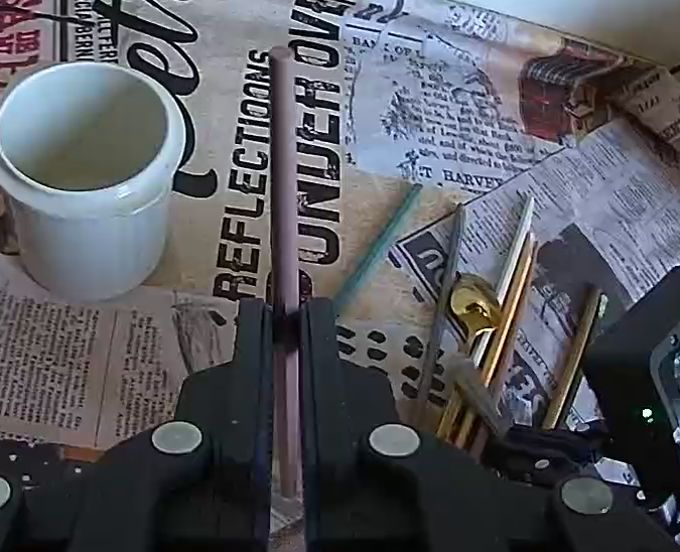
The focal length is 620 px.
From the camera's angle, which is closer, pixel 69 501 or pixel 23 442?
pixel 69 501

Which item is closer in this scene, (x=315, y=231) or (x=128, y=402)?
(x=128, y=402)

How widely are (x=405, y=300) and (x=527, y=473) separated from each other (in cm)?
12.6

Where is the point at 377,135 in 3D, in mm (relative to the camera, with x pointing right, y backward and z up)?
(27, -428, 98)

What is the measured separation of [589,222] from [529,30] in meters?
0.167

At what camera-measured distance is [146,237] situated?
0.284 m

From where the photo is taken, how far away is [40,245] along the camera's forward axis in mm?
260

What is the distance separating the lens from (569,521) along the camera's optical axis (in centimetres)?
7.0

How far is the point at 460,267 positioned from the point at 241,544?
1.081 feet

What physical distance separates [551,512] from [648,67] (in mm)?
544

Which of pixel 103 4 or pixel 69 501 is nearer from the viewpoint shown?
pixel 69 501

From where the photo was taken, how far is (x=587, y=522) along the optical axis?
2.72 inches

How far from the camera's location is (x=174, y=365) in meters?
0.304

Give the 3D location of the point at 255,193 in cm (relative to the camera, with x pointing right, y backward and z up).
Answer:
(-5.1, -37.3, 5.0)

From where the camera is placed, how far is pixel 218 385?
0.098 metres

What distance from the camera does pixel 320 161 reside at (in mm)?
401

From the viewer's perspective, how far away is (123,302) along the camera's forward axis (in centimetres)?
31.3
